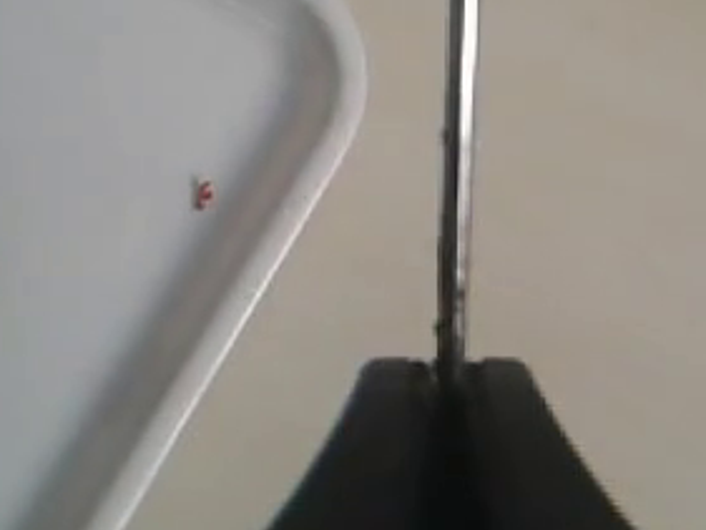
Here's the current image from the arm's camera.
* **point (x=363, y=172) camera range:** 28.4cm
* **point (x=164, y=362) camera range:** 27.7cm
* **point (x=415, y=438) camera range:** 10.1cm
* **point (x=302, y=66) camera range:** 28.3cm
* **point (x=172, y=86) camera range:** 28.3cm
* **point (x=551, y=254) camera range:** 28.3cm
